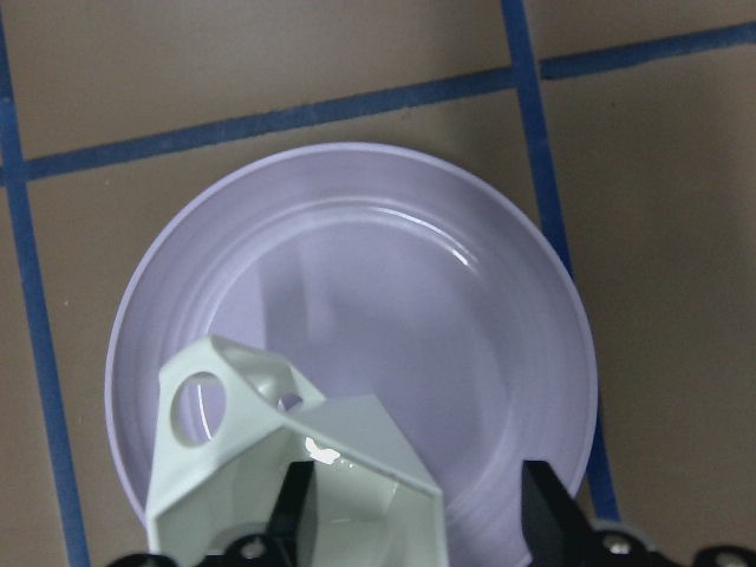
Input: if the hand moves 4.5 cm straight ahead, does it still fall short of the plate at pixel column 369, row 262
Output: yes
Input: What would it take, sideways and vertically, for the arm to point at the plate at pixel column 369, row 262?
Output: left 1.8 cm / up 5.9 cm
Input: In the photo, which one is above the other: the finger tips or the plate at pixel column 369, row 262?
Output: the plate at pixel column 369, row 262
